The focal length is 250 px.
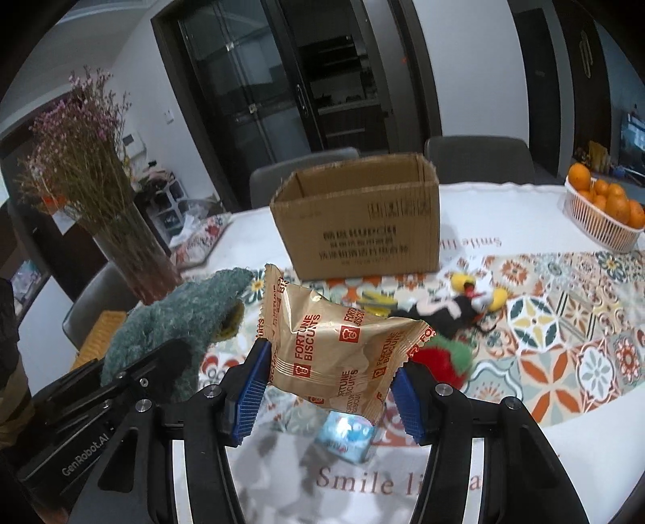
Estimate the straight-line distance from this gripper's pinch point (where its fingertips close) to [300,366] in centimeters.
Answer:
3.9

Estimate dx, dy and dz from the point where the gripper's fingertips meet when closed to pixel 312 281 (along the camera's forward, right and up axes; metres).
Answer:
(0.296, -0.024, 0.030)

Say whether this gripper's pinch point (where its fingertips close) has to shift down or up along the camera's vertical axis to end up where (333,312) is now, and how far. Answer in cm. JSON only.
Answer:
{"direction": "up", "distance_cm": 2.3}

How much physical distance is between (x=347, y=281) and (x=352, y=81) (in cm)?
352.6

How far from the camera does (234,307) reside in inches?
6.24

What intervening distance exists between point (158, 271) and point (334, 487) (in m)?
0.497

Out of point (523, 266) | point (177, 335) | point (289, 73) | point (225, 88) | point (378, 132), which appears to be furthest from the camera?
point (378, 132)

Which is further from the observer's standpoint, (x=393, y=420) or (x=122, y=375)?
(x=393, y=420)

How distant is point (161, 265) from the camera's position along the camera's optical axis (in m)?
0.443

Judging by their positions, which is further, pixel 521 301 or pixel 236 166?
pixel 236 166

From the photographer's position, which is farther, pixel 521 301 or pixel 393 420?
pixel 521 301

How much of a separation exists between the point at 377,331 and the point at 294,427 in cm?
23.4

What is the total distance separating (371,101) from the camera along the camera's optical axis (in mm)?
2532

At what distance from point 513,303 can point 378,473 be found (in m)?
0.284

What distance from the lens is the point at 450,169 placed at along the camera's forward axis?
0.582 metres

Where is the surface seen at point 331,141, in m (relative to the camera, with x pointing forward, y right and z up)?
(3.024, 0.077, 1.847)

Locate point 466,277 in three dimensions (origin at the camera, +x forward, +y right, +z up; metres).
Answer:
(0.312, 0.198, 0.001)

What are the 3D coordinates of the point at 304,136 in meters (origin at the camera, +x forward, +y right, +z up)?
(1.404, -0.142, 0.902)

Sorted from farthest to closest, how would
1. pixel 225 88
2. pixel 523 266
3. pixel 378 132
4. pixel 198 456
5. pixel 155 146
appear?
pixel 378 132
pixel 155 146
pixel 225 88
pixel 523 266
pixel 198 456

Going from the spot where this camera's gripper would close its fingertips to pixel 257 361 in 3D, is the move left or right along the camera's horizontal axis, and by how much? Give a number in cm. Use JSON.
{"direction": "left", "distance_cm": 2.9}

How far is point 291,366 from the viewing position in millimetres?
93

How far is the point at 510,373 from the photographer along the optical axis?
8.56 inches

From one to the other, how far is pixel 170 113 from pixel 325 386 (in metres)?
1.975

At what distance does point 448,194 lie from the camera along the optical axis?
529mm

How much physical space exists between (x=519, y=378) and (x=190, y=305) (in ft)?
1.109

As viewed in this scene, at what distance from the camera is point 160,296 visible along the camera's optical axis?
1.486ft

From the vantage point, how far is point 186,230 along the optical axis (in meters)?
0.632
